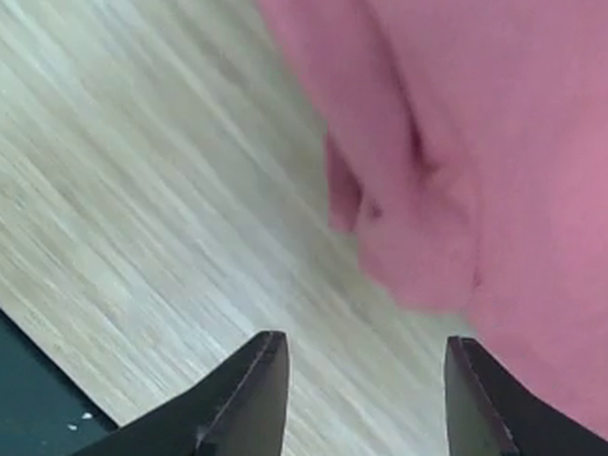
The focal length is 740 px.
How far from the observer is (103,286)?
25.9 cm

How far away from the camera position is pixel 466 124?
24.4cm

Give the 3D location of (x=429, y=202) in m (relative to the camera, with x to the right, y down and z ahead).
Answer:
(0.043, -0.009, 0.247)

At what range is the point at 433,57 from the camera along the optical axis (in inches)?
9.56

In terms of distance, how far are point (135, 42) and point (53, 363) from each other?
0.375 ft

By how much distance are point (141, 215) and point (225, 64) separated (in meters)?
0.058

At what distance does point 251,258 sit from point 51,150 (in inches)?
2.98

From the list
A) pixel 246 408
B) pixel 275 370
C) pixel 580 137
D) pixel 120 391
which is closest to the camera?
pixel 246 408

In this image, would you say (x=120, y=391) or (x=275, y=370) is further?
(x=120, y=391)

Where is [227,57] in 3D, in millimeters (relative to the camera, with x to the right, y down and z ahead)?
(-25, -56, 248)

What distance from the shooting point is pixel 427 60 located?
0.798 feet

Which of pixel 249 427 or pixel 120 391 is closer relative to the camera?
pixel 249 427

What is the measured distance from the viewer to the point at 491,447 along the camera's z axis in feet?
0.291

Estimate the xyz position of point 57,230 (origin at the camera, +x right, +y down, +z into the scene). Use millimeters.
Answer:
(-83, 1, 258)

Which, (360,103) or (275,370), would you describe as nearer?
(275,370)

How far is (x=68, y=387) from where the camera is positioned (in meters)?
0.263

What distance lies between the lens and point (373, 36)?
0.244 m

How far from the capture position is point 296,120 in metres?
0.248

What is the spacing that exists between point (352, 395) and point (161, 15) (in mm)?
143

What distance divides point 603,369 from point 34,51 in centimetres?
22.2

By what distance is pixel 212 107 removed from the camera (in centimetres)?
25.0

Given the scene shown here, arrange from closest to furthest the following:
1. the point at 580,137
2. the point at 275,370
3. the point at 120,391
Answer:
the point at 275,370 → the point at 580,137 → the point at 120,391

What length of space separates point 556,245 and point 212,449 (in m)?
0.187
